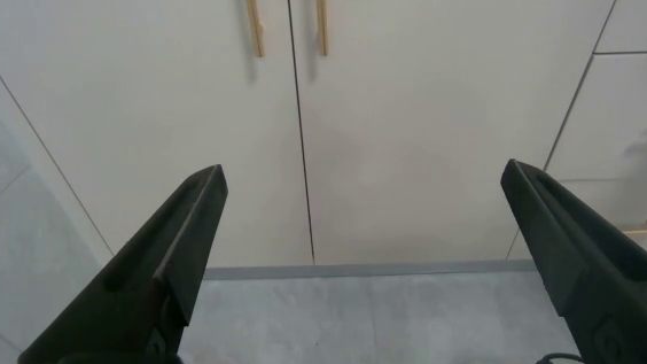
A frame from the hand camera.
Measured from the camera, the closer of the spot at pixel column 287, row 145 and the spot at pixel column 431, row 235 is the spot at pixel column 287, row 145.
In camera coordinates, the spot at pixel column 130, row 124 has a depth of 55.4 cm.
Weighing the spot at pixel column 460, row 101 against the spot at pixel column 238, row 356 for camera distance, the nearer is the spot at pixel column 460, row 101.
